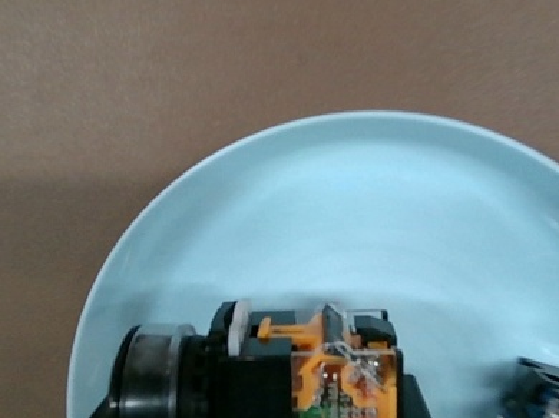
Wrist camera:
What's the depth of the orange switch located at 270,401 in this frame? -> 127mm
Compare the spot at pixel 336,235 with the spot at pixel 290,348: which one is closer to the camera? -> the spot at pixel 290,348
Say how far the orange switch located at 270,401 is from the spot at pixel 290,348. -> 12mm
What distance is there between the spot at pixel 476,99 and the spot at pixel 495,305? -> 64mm
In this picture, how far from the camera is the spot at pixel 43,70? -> 185mm
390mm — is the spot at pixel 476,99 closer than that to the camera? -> yes
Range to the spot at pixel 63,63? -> 184mm
